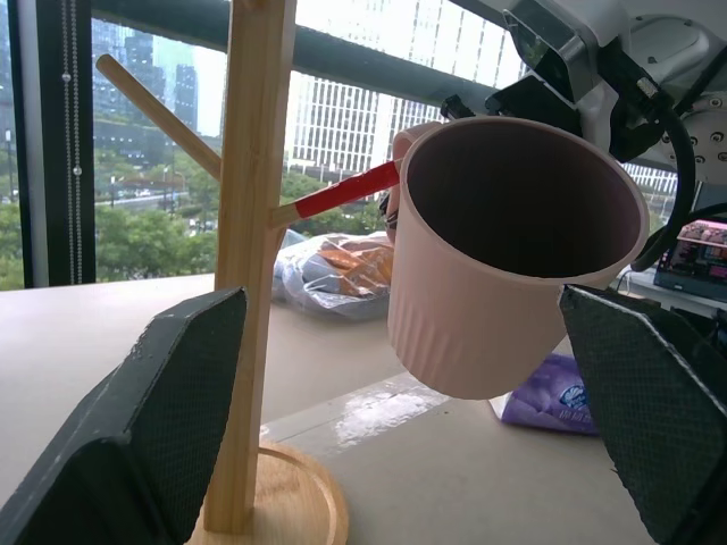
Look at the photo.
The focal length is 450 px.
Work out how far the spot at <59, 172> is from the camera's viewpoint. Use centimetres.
Roughly 75.3 cm from the viewpoint.
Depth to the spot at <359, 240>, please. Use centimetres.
The camera is 62.6 cm from the spot at <359, 240>.
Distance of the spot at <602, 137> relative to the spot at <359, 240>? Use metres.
Estimated: 0.427 m.
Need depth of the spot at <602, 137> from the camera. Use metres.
Around 0.218 m.
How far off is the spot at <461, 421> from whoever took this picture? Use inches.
About 15.1 in.
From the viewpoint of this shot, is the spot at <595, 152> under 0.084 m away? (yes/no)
No.
